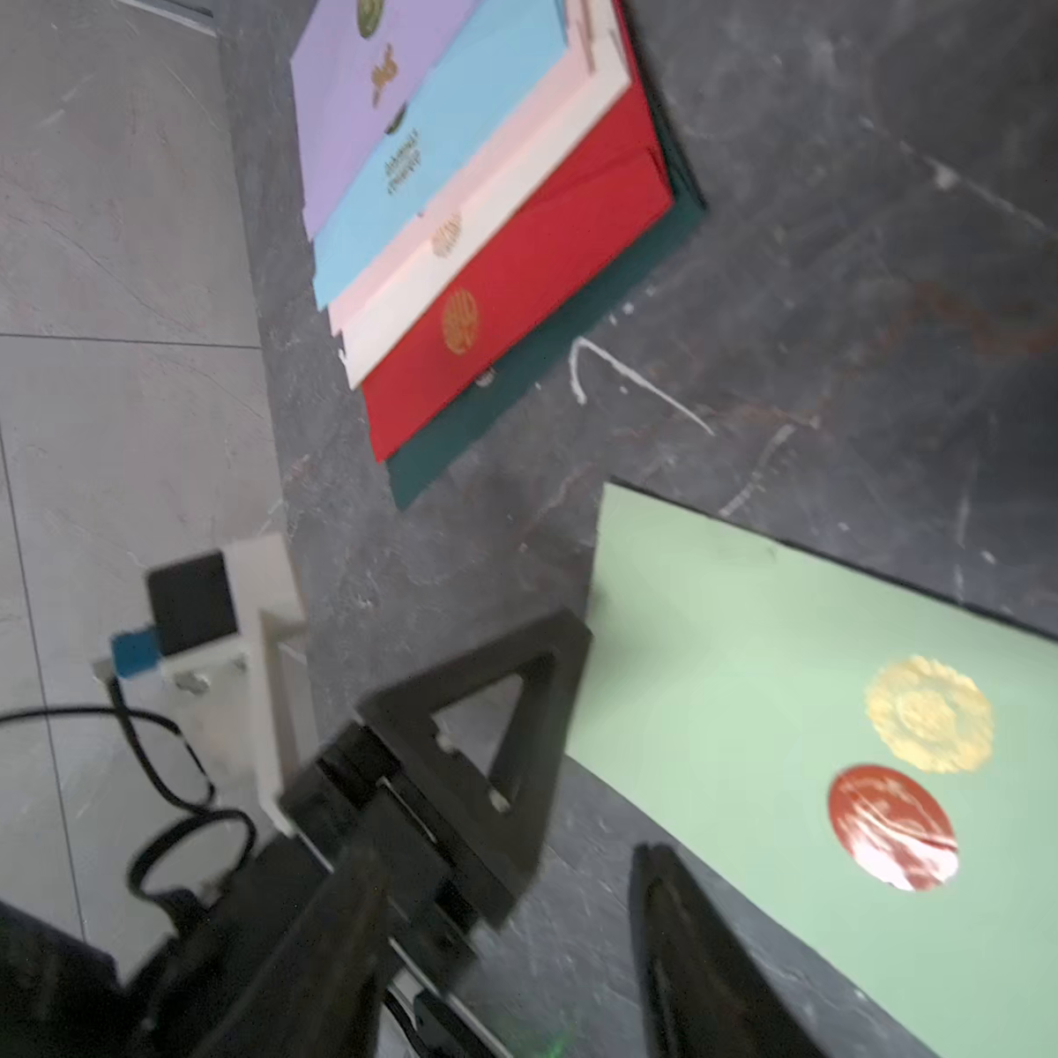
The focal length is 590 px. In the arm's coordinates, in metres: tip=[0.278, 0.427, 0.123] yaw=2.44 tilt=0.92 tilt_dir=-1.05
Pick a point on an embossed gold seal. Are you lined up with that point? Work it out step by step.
Embossed gold seal: at (930, 715)
Where the gripper would land if lowered straight down: (833, 680)
Error right in the picture ≈ 0.023 m
Error up in the picture ≈ 0.000 m
Picture right, in the arm's axes = (cos(yaw), sin(yaw)) = (cos(2.44), sin(2.44)) = (-0.764, 0.645)
Picture up, in the arm's axes = (-sin(yaw), cos(yaw)) = (-0.645, -0.764)
Move = error right * picture right + error up * picture up = 0.023 * (-0.764, 0.645) + 0.000 * (-0.645, -0.764) = (-0.018, 0.015) m
New position = tip + move = (0.278, 0.427) + (-0.018, 0.015) = (0.260, 0.442) m
Length of the move = sqrt((-0.018)^2 + 0.015^2) = 0.023 m
Lined up (within 0.02 m)? 0.023 >= 0.02, so no
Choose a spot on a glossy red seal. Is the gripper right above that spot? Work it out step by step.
Glossy red seal: at (891, 829)
Where the gripper would land if lowered straight down: (833, 680)
Error right in the picture ≈ 0.018 m
Error up in the picture ≈ -0.033 m
Picture right, in the arm's axes = (cos(yaw), sin(yaw)) = (cos(2.44), sin(2.44)) = (-0.764, 0.645)
Picture up, in the arm's axes = (-sin(yaw), cos(yaw)) = (-0.645, -0.764)
Move = error right * picture right + error up * picture up = 0.018 * (-0.764, 0.645) + (-0.033) * (-0.645, -0.764) = (0.008, 0.037) m
New position = tip + move = (0.278, 0.427) + (0.008, 0.037) = (0.286, 0.464) m
Length of the move = sqrt(0.008^2 + 0.037^2) = 0.038 m
Lined up (within 0.02 m)? 0.038 >= 0.02, so no
